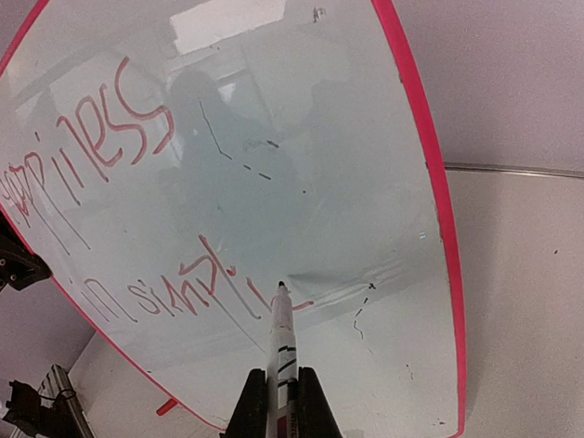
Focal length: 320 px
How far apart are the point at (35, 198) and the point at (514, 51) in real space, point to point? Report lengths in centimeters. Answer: Somewhere around 52.7 cm.
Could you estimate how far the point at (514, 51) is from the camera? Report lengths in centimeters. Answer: Somewhere near 30.9 cm.
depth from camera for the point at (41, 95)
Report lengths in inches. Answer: I'd estimate 4.7 in.
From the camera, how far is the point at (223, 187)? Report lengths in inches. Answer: About 5.1 in from the camera.
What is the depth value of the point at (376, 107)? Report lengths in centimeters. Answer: It's about 9.8 cm away.
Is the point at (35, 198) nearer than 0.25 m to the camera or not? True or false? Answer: True
